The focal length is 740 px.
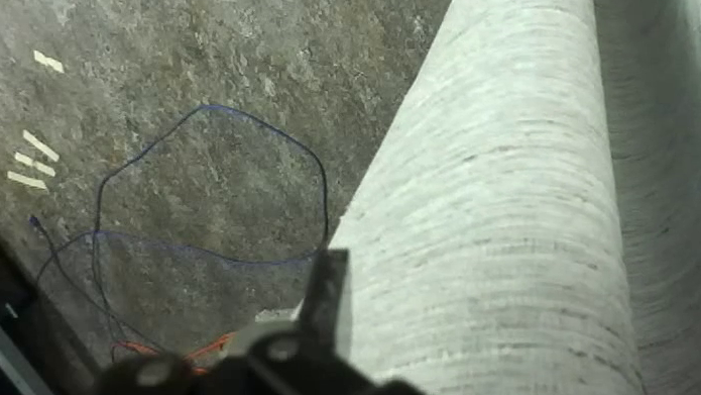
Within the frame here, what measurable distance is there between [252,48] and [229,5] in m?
0.099

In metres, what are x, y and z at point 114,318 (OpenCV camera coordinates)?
(-0.671, 0.346, 2.186)

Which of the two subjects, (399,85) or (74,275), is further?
(74,275)

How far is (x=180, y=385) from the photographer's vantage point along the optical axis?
109mm

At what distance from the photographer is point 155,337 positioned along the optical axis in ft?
7.136

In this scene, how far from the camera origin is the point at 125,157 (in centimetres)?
184.0

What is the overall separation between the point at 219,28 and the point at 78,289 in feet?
3.227

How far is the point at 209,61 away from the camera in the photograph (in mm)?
1620

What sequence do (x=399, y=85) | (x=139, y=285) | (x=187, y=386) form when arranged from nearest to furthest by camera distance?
1. (x=187, y=386)
2. (x=399, y=85)
3. (x=139, y=285)

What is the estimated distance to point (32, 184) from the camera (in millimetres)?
1988

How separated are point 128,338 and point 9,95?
77.4 centimetres

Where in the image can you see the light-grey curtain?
(507, 177)

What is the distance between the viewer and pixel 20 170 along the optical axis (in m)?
1.974

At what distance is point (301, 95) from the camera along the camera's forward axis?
1593 millimetres

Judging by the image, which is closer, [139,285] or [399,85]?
[399,85]

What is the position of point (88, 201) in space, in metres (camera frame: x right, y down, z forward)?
(-0.669, 0.009, 1.959)

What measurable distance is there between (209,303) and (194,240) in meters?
0.204

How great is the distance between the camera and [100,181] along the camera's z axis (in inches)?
75.08
